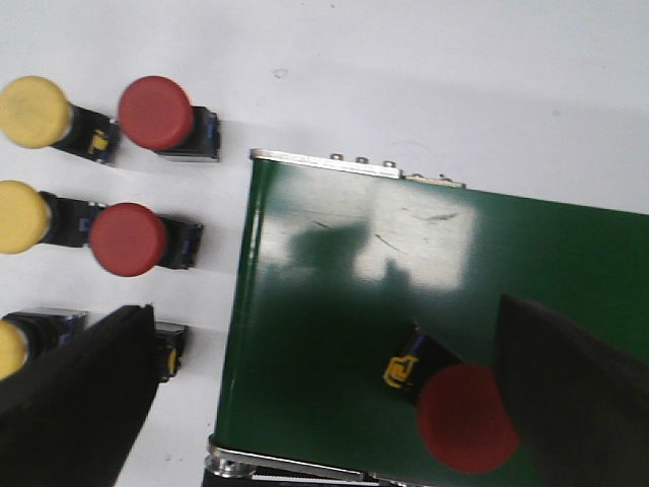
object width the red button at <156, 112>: 1.5 inches
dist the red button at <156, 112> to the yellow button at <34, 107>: 2.4 inches
